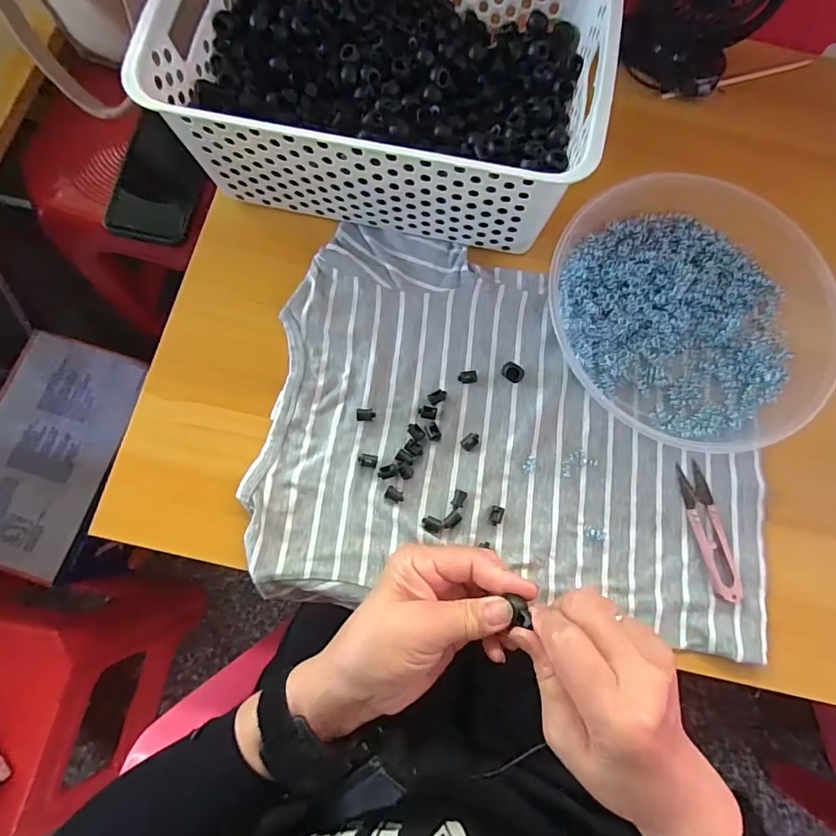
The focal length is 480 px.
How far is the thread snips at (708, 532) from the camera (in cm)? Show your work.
Edges: (679, 466), (730, 603)
Actual span ≈ 11.1 cm
Span in the image = √((730 − 679)² + (603 − 466)²) = 146 px
Distance from the camera = focal length × actual span / span in the image = 480 × 11.1 / 146 = 36.5 cm
